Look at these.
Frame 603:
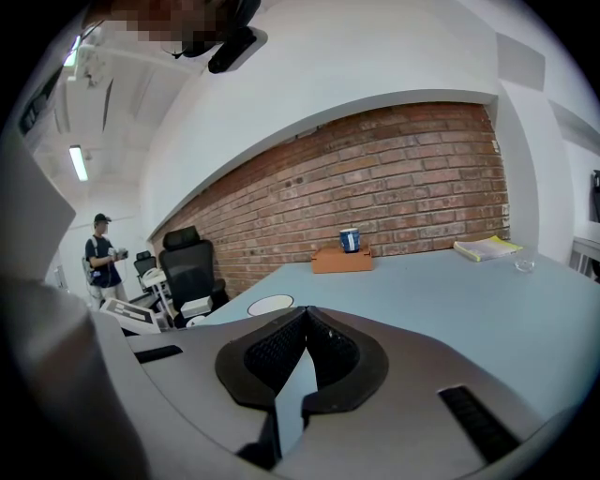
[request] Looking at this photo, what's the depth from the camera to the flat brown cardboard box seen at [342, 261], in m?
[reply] 0.533
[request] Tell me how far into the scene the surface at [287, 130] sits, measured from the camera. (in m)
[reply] 0.558
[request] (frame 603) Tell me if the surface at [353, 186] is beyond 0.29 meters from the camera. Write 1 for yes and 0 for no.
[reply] 1
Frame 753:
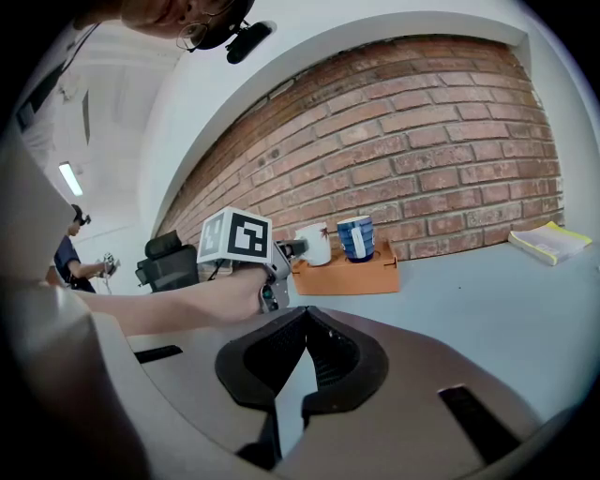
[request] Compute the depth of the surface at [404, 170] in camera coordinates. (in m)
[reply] 0.301
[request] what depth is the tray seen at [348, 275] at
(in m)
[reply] 0.284
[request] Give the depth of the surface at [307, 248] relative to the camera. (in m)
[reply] 0.291
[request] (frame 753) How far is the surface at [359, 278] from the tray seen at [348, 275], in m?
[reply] 0.024
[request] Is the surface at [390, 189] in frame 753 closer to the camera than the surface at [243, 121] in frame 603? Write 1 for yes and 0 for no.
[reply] 1
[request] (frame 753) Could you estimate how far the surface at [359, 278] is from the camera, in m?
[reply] 0.275
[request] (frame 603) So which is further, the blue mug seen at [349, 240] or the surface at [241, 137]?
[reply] surface at [241, 137]
